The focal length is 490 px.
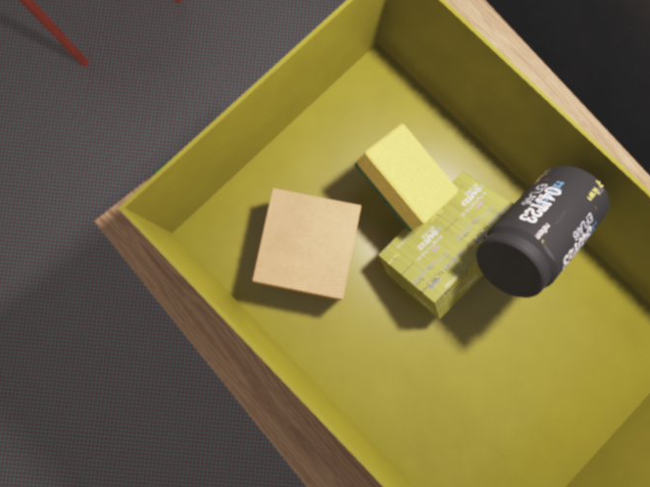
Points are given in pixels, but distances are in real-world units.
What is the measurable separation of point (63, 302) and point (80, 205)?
311mm

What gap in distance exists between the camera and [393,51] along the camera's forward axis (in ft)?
2.237

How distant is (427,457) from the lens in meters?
0.626

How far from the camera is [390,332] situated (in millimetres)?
646

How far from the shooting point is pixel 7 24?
1.646 m

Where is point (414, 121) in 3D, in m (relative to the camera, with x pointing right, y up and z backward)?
(0.124, 0.169, -0.685)

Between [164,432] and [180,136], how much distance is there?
3.059 feet

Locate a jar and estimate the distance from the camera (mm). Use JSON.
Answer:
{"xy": [542, 231], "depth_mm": 472}

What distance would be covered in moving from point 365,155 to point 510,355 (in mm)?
330

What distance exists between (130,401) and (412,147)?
51.13 inches

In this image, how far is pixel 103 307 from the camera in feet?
5.016

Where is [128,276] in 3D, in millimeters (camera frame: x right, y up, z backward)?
(-617, -105, -1543)

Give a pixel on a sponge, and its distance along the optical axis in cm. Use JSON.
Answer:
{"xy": [406, 177], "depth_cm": 55.6}

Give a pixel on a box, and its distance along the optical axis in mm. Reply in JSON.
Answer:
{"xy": [307, 244], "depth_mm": 589}

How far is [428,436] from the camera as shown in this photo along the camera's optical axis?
2.065 feet

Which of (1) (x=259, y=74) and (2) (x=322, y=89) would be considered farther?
(1) (x=259, y=74)

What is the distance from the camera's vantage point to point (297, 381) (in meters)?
0.516

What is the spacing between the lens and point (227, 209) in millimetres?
663

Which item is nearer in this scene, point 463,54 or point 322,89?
point 463,54

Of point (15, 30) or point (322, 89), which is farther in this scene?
point (15, 30)
